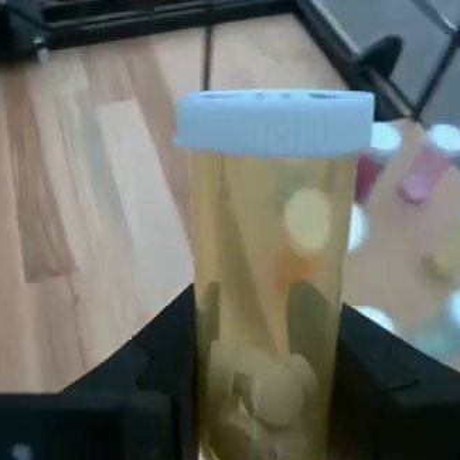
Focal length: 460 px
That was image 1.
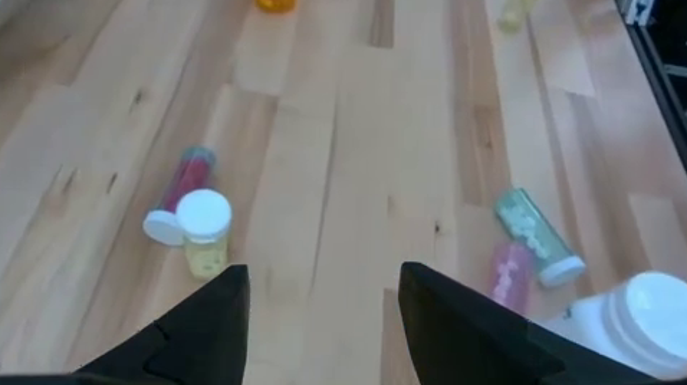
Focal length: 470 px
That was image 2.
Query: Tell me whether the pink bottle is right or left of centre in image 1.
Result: right
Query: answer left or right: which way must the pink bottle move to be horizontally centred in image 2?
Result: left
